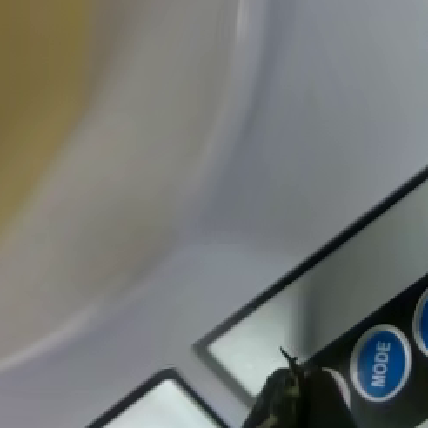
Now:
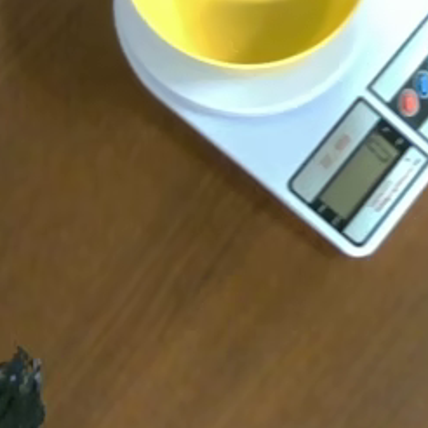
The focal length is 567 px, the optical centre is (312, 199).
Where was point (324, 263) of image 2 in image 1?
out of view
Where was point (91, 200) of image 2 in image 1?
out of view
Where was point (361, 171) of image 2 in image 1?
out of view
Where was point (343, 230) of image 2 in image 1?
out of view
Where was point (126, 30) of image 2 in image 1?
out of view
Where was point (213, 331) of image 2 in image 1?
out of view
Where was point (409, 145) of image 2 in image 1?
out of view
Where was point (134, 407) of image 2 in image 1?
out of view
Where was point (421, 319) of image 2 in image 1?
out of view
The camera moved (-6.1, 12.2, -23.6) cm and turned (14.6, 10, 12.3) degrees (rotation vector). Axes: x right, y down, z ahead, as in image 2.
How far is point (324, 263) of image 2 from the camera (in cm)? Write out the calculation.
Same point in image 1: out of view, so can't triangulate
Estimated depth ≈ 33.3 cm
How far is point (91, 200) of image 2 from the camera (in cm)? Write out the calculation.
Same point in image 1: out of view, so can't triangulate
Estimated depth ≈ 32.9 cm
